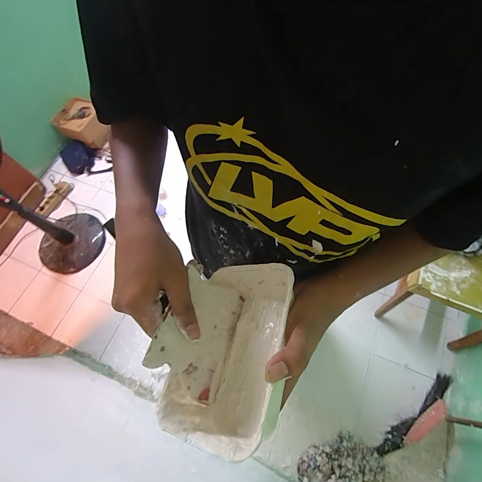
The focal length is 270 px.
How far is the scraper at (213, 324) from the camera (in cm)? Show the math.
Opposite edges: (236, 290), (187, 394)
True size ≈ 12.3 cm
Size in the image = √((236 - 187)² + (394 - 290)²) = 115 px
Depth = focal length · true size / size in the image = 270 · 12.3 / 115 = 28.9 cm
